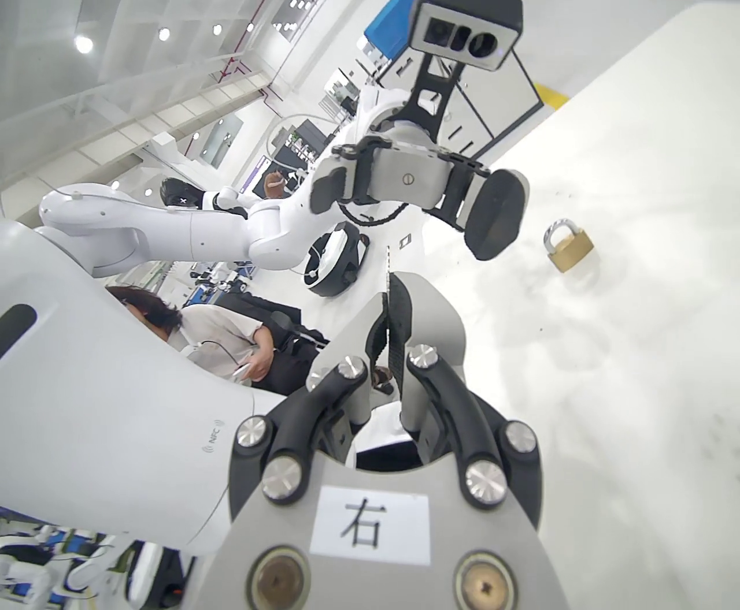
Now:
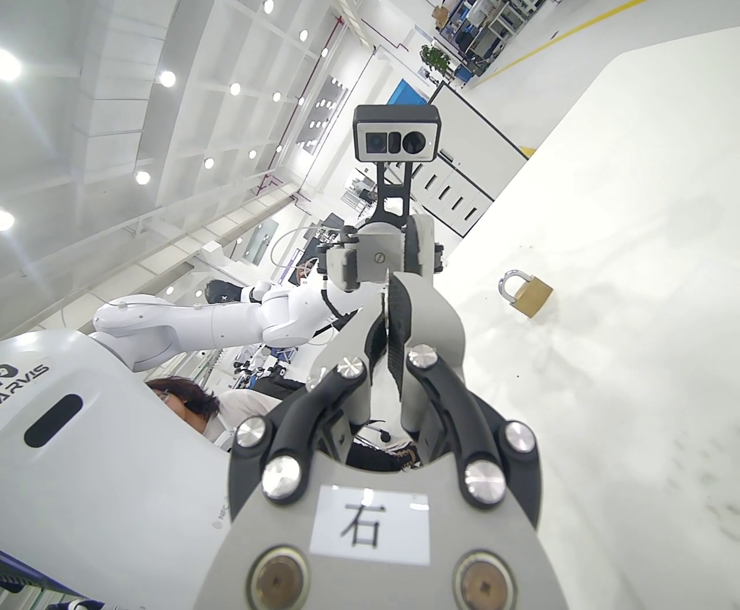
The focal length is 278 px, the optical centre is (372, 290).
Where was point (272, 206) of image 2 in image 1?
[237, 99]
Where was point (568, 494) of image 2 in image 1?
[592, 449]
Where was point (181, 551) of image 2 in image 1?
[169, 479]
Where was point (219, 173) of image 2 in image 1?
[175, 49]
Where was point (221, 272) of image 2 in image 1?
[175, 171]
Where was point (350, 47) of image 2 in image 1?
out of view
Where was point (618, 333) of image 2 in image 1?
[667, 305]
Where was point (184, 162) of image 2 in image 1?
[134, 28]
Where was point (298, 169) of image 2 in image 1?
[270, 57]
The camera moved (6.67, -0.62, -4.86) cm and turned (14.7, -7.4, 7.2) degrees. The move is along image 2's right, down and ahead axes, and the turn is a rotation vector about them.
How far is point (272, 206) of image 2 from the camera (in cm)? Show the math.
Match in image 1: (237, 99)
Lens distortion: too large to triangulate
Depth ~ 599.7 cm
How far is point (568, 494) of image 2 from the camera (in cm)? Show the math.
Match in image 1: (592, 449)
Lens distortion: too large to triangulate
Depth ~ 19.5 cm
